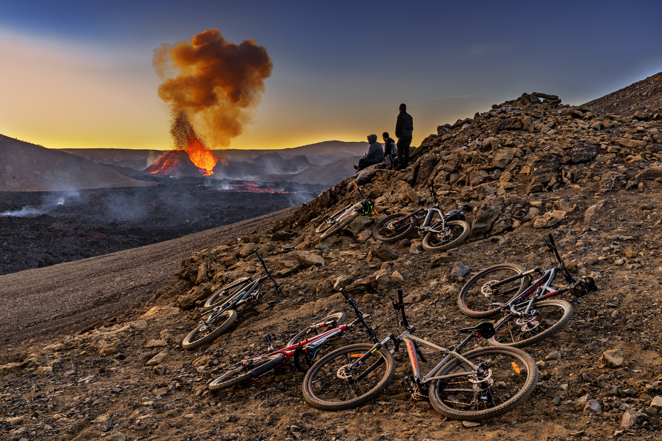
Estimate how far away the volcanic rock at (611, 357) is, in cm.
487.5
